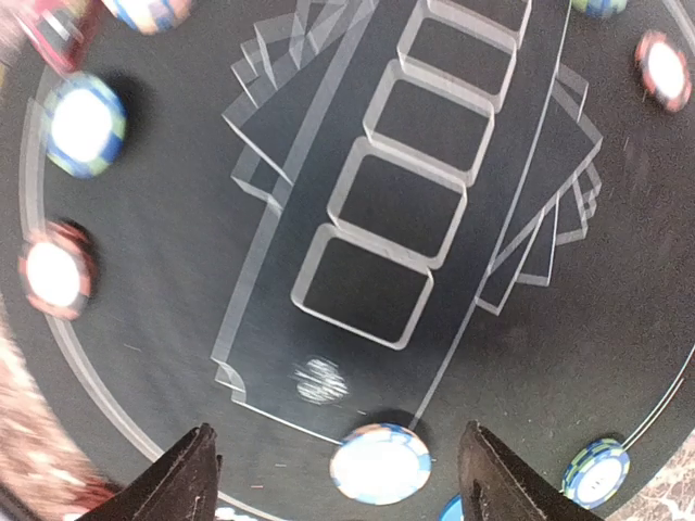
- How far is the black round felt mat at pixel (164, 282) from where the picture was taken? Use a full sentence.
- The estimated depth of the black round felt mat at pixel (164, 282) from the camera is 14.6 centimetres.
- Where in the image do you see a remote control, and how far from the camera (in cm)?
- I can't see the remote control here.
